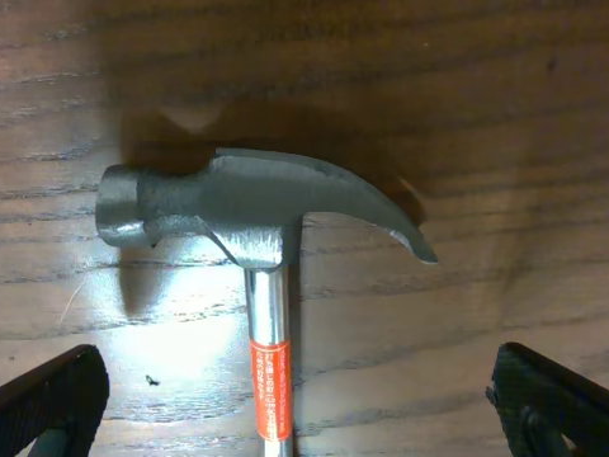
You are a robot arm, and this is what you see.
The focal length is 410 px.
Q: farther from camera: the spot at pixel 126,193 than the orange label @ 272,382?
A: no
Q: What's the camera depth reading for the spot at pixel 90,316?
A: Looks like 0.106m.
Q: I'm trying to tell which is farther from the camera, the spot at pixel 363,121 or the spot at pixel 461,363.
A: The more distant is the spot at pixel 461,363.
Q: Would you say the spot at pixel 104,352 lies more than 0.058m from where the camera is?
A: yes
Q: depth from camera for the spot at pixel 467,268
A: Close to 0.102m.
